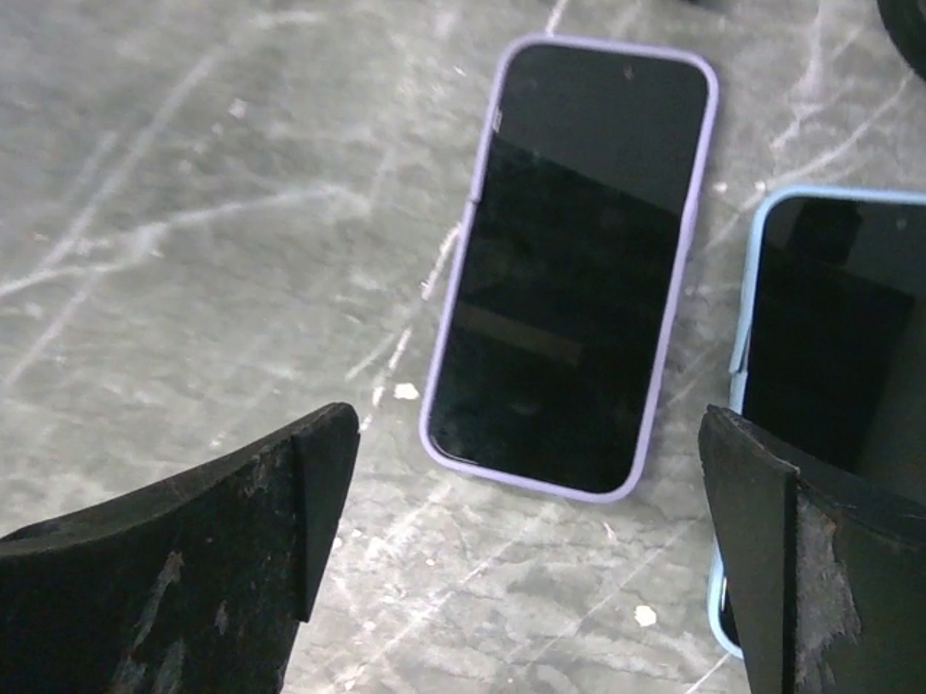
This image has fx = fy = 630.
Longest side of the purple-cased phone at (573, 260) — how long?
Answer:
around 6.0 inches
What's the 3D distance the purple-cased phone at (573, 260) to the blue-cased phone at (865, 378)?
Answer:
They're about 3.9 inches apart.
What does the purple-cased phone at (573, 260) measure across?
Answer:
I'd say 3.0 inches.
I want to know how far the purple-cased phone at (573, 260) is from the camera.
Answer:
Approximately 8.2 inches.
How much distance separates the camera from the blue-cased phone at (865, 378)?
Answer:
Close to 7.6 inches.
